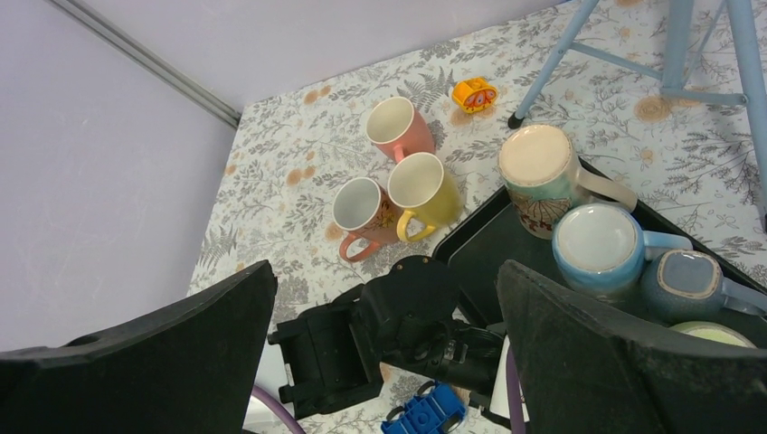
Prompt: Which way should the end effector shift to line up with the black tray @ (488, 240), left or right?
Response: right

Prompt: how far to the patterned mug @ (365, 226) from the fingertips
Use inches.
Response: 14.8 inches

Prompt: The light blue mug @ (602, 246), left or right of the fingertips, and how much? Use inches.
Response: right: 8.3 inches

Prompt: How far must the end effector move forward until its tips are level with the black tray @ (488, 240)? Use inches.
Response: 9.6 inches

